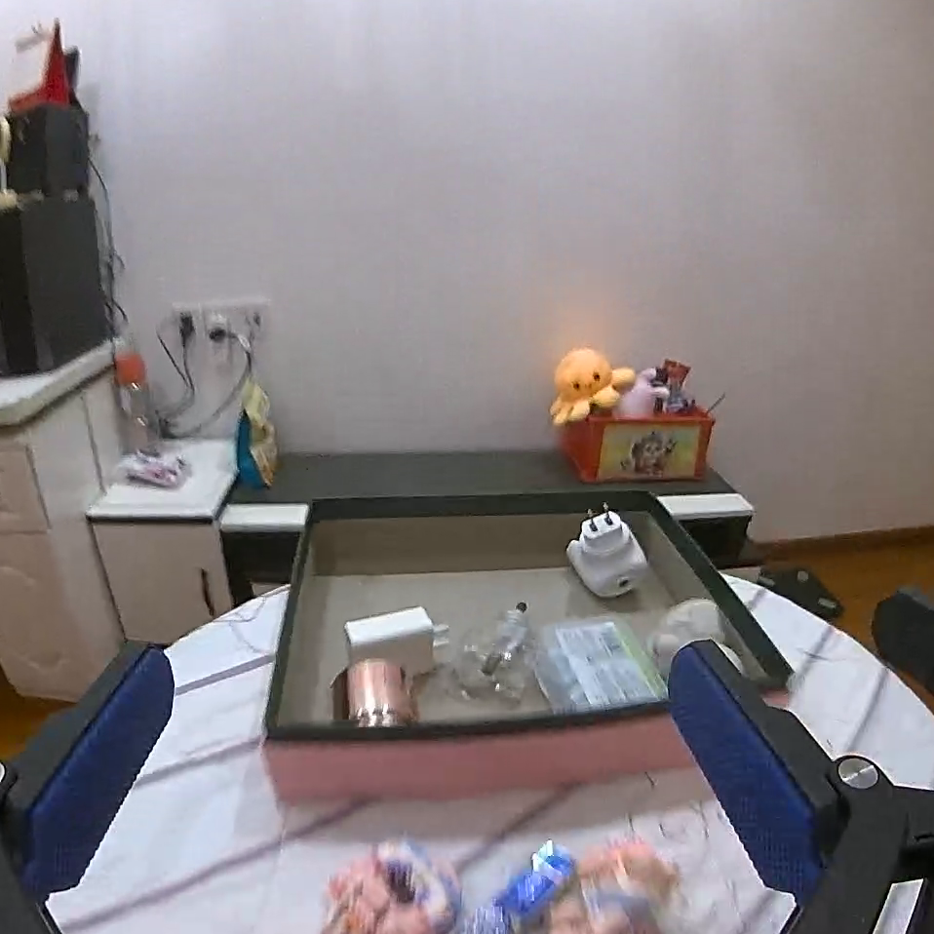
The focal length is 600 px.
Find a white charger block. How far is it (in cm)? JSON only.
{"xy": [399, 638], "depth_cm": 32.4}
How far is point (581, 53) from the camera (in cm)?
110.2
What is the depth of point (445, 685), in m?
0.336
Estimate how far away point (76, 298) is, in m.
1.108
